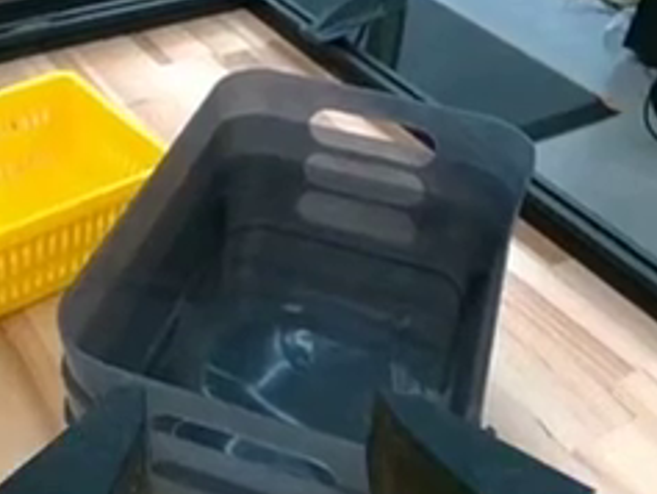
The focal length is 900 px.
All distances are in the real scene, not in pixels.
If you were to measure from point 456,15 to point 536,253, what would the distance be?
236.5 centimetres

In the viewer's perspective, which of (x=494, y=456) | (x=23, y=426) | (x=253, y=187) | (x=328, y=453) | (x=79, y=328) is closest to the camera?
(x=494, y=456)

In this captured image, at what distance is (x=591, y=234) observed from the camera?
1.770 ft

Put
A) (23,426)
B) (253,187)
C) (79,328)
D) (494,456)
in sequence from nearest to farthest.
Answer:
1. (494,456)
2. (79,328)
3. (23,426)
4. (253,187)

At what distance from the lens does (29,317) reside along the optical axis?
444 millimetres

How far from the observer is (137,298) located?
348 millimetres

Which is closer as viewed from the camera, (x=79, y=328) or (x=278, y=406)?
(x=79, y=328)

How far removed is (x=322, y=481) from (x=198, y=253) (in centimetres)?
16.9

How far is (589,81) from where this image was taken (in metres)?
2.544

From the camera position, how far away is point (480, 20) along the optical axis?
2.776 m

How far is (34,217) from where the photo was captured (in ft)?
1.357

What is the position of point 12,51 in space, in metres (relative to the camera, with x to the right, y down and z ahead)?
(-0.232, -0.144, 0.635)

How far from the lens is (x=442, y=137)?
412 mm

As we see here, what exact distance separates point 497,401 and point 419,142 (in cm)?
13.2

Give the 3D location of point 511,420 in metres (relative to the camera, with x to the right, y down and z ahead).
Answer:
(0.085, 0.082, 0.442)

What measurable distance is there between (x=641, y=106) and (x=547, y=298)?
2.097 m

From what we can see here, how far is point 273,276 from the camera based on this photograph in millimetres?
464

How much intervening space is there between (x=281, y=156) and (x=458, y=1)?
2570mm

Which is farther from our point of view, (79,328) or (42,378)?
(42,378)

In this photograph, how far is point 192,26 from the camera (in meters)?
0.709

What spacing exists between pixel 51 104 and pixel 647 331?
1.153 feet

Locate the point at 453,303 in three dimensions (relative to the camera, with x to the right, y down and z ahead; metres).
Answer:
(0.059, 0.028, 0.455)
